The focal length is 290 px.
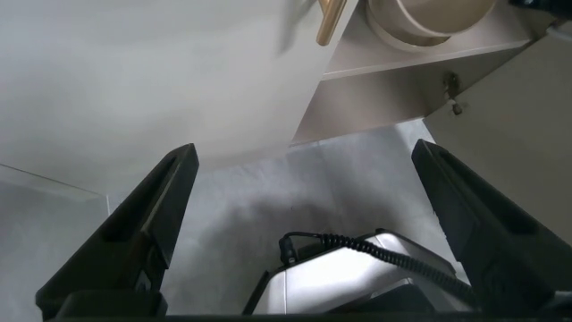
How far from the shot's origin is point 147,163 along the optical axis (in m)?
0.470

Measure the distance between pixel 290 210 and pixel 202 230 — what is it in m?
0.225

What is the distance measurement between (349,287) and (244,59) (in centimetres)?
41.6

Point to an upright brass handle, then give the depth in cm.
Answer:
(330,21), 21.0 cm

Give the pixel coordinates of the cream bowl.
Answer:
(429, 13)

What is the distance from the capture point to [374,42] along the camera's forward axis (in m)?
0.418

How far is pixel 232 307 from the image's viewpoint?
69.5 cm

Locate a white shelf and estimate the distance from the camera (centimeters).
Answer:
(403, 62), 42.0 centimeters

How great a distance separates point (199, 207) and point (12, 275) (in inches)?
14.86

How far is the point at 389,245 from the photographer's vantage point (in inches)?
20.65

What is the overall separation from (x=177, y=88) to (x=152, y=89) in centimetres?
2.3

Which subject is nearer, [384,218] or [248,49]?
[248,49]

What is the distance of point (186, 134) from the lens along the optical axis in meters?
0.398

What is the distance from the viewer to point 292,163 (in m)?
0.768

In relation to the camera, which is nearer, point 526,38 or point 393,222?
point 526,38

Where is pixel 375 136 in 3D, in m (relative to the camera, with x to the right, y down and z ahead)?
(0.254, -0.079, 0.814)

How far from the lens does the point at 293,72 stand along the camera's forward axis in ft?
1.023

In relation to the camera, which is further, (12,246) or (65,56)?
(12,246)

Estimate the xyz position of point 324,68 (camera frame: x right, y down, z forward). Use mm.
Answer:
(44, -107, 323)

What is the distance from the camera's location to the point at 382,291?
50.4 cm
